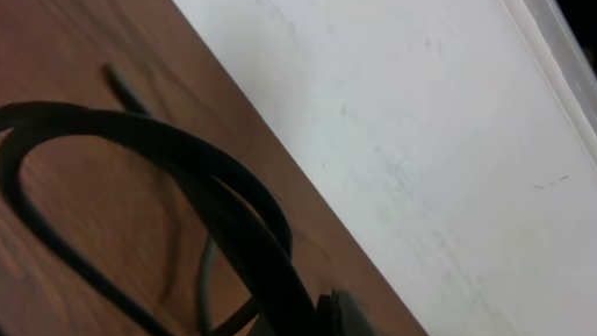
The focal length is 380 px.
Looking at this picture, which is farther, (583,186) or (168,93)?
(168,93)

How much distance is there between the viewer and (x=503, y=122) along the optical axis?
38.9cm

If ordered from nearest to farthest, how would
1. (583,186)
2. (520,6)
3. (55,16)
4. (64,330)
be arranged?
(520,6) < (64,330) < (583,186) < (55,16)

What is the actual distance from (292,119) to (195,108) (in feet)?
0.44

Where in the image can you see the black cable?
(114, 126)

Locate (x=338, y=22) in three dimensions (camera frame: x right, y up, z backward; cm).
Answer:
(4.6, 16.5, -43.2)

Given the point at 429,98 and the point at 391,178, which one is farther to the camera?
the point at 391,178

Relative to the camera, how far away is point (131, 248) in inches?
16.28

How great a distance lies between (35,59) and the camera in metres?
0.42

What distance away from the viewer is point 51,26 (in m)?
0.44

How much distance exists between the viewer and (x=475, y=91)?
0.39 m

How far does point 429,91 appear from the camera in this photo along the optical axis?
0.42 meters

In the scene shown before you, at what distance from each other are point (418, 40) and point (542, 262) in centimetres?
31.3

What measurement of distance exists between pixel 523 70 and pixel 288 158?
341 millimetres

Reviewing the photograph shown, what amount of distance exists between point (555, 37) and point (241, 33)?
1.205 feet

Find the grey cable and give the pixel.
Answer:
(123, 85)

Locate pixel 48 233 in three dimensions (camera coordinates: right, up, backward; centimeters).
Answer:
(-24.3, -6.4, -37.3)

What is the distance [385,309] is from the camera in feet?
2.02

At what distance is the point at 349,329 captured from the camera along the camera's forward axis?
70 millimetres
